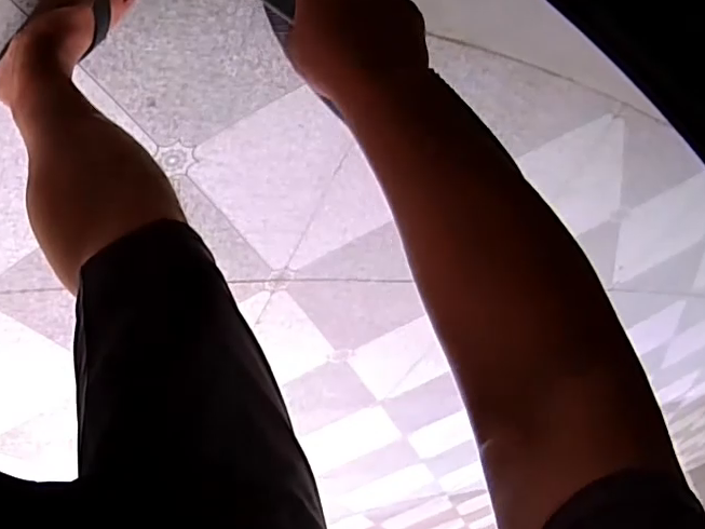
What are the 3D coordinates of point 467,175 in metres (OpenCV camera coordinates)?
(0.063, -0.049, 0.351)

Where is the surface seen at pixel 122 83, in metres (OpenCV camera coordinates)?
(-0.297, -0.261, 0.865)

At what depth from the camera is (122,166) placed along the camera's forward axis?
0.56m

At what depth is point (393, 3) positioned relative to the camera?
440 millimetres

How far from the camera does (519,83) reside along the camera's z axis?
119.2 cm

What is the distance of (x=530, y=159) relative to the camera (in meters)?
1.42

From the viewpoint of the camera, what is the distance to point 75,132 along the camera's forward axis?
1.893 feet

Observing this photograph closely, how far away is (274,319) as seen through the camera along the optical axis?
1.49 metres

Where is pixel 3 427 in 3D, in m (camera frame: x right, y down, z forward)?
(-0.811, 0.367, 1.364)

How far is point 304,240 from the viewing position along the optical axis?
4.110 feet

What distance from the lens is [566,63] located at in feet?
3.61

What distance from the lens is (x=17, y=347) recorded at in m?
1.17
